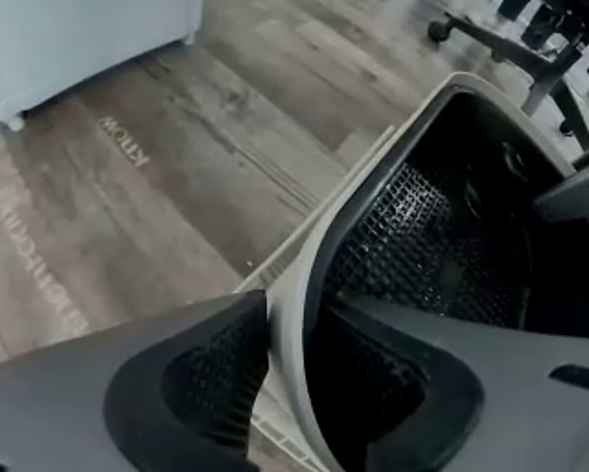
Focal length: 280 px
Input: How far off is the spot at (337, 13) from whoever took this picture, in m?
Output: About 0.518m.
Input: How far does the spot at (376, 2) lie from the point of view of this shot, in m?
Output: The camera is 0.630m from the spot at (376, 2).
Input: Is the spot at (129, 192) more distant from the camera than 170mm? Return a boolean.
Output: True
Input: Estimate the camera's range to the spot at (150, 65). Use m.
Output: 0.303m or so.
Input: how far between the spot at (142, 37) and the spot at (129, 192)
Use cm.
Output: About 19.8cm.
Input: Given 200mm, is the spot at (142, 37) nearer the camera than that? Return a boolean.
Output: False
